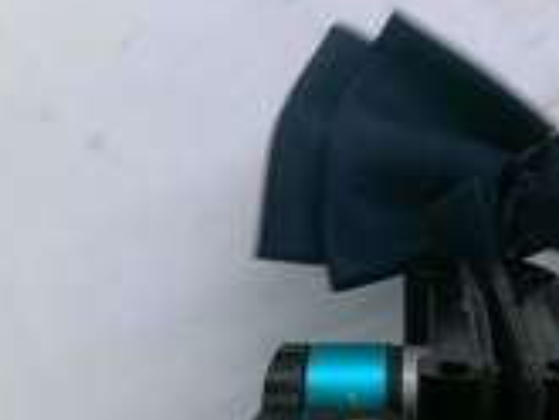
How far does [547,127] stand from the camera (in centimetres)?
11.2

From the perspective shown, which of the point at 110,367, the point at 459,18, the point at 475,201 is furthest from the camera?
the point at 459,18

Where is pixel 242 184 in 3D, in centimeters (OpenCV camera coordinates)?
(-0.8, -0.5, 17.4)

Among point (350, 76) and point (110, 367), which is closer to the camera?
point (350, 76)

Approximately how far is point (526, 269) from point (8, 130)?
0.450 feet

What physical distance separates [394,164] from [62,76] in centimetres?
11.9

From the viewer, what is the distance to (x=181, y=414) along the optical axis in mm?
148

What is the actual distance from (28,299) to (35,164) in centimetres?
3.6

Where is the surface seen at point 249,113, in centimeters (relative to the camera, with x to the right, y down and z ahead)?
(-0.6, -2.3, 18.4)

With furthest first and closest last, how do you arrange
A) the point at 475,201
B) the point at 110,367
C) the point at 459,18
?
the point at 459,18
the point at 110,367
the point at 475,201

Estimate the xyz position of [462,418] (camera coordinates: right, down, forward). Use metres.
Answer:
(0.020, 0.023, 0.078)

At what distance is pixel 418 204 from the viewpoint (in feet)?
0.362

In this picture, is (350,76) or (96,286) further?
(96,286)

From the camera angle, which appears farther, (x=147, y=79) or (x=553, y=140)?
(x=147, y=79)

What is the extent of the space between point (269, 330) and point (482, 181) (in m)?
0.067

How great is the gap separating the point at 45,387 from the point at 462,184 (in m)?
0.099

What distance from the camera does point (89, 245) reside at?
0.568 ft

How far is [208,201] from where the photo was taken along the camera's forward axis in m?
0.173

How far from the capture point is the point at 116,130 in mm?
189

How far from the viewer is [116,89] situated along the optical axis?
0.195 metres

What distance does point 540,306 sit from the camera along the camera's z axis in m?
0.091

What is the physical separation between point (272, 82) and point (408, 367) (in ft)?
0.375

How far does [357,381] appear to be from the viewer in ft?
0.280
